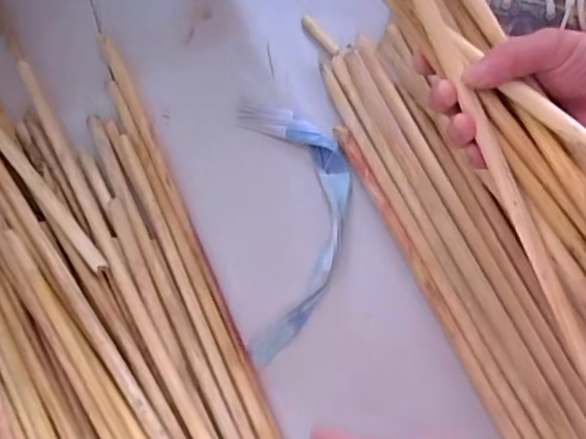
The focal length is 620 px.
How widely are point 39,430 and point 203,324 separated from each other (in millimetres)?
131

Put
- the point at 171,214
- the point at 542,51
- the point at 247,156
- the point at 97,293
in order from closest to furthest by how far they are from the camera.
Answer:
the point at 542,51, the point at 97,293, the point at 171,214, the point at 247,156

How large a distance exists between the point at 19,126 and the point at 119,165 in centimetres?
8.9

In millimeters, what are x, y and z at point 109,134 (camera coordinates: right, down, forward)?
(-151, -70, 513)

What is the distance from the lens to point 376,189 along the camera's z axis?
0.512 meters

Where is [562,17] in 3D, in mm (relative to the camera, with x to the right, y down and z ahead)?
(204, -153, 466)

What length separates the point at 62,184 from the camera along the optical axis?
49.4cm

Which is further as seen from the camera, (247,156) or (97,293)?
(247,156)

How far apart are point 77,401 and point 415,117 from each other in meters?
0.343

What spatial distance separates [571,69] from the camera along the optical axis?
0.350 meters

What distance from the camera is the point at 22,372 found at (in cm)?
42.2

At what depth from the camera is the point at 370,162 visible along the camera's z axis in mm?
517

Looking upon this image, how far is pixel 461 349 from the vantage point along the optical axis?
480 millimetres

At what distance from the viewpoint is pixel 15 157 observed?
1.584 feet

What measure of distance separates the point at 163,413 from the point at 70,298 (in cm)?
10.7

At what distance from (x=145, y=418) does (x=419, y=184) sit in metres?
0.278

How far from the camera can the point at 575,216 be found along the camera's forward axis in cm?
35.4

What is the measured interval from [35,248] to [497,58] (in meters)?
0.342

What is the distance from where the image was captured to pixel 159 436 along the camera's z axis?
41.1 cm

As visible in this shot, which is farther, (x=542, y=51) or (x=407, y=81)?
(x=407, y=81)

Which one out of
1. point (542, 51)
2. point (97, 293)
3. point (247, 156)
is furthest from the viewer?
point (247, 156)

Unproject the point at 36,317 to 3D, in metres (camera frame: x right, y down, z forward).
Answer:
(-0.179, 0.069, 0.435)

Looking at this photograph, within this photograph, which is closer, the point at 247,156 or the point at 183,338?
the point at 183,338
